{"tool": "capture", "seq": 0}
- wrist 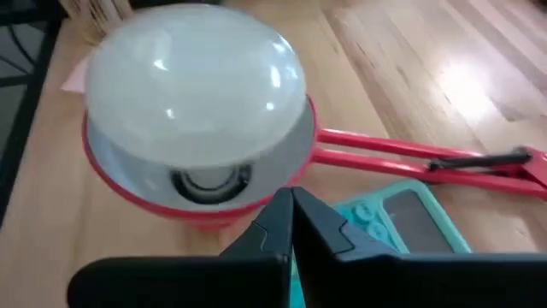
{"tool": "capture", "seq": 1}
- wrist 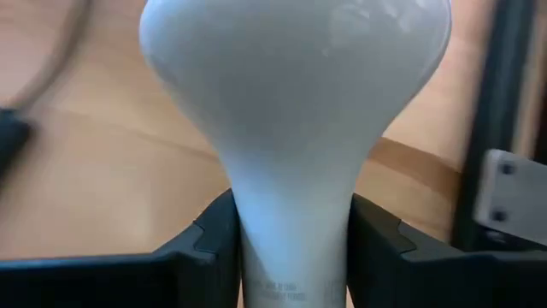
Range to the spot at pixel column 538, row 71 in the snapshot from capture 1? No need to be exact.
About 8 in.
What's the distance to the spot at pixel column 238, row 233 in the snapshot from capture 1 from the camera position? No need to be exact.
3 in from the camera.
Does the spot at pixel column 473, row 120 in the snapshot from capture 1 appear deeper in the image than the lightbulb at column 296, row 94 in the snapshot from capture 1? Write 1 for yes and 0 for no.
1
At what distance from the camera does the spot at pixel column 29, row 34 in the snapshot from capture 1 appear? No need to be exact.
About 7 in.
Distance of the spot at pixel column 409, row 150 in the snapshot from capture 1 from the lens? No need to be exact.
Its depth is about 7 in.
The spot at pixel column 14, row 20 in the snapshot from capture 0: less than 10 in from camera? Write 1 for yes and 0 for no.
0
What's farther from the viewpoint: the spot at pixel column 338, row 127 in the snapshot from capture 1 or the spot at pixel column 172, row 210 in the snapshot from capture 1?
It would be the spot at pixel column 172, row 210 in the snapshot from capture 1.
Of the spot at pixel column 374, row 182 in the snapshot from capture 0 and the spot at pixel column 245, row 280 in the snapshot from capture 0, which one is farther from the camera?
It's the spot at pixel column 374, row 182 in the snapshot from capture 0.
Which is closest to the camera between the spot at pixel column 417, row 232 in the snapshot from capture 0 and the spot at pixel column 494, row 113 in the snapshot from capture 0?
The spot at pixel column 417, row 232 in the snapshot from capture 0.
